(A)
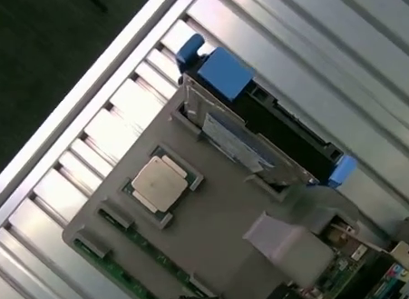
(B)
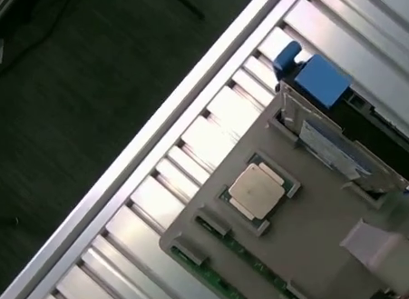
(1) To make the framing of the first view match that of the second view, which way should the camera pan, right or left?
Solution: left
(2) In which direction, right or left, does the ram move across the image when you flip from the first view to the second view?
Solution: right
